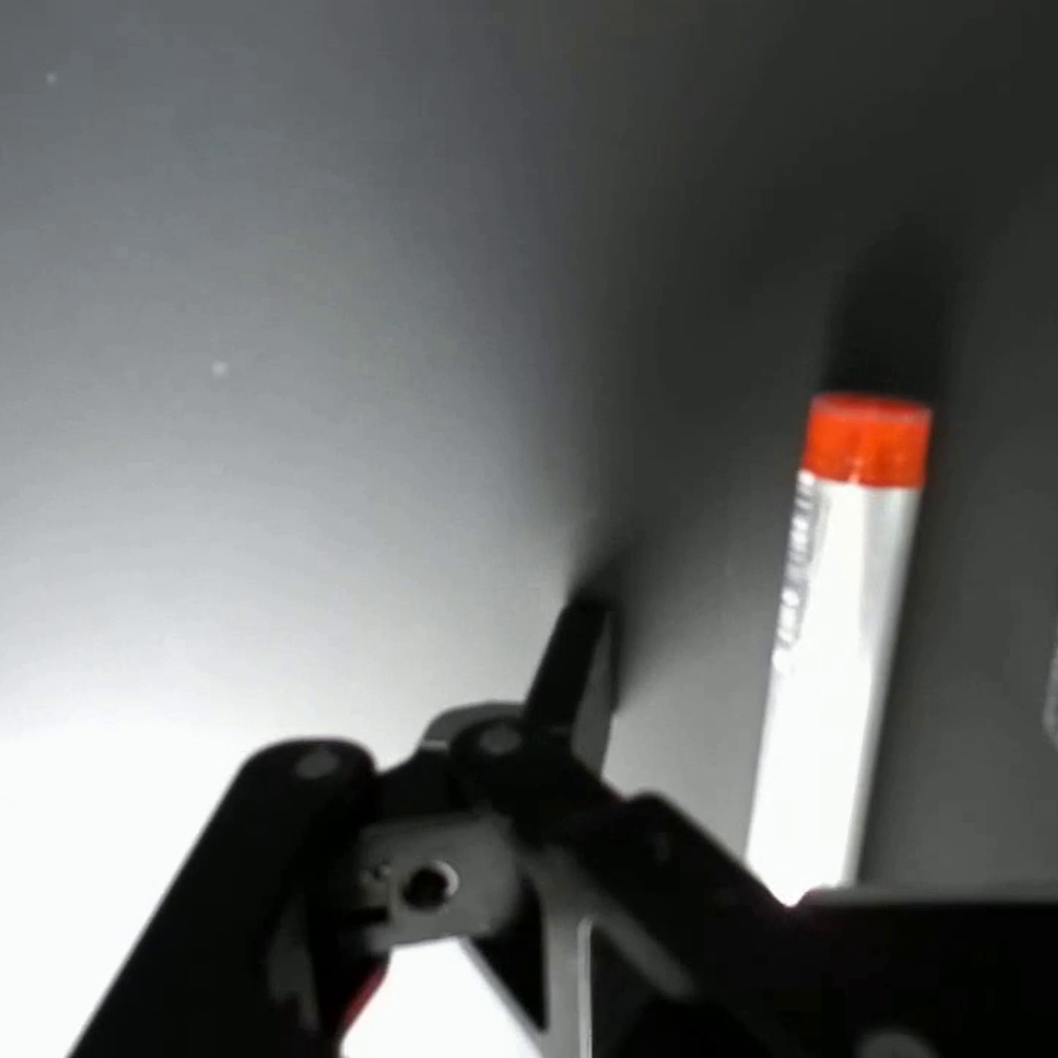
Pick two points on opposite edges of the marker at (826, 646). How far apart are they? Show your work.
Physical size ~ 1.6 cm
Opposite edges: (774, 637), (890, 657)
Size in pixels = sqrt((890 - 774)**2 + (657 - 637)**2) = 118 px
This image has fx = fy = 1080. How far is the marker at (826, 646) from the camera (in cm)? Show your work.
Distance = focal length * physical size / size in pixels = 1080 * 1.6 / 118 = 14.6 cm
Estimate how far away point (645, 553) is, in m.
0.158
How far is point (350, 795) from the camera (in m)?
0.108
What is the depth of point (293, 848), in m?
0.099
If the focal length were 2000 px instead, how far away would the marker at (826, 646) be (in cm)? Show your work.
Distance = focal length * physical size / size in pixels = 2000 * 1.6 / 118 = 27.1 cm
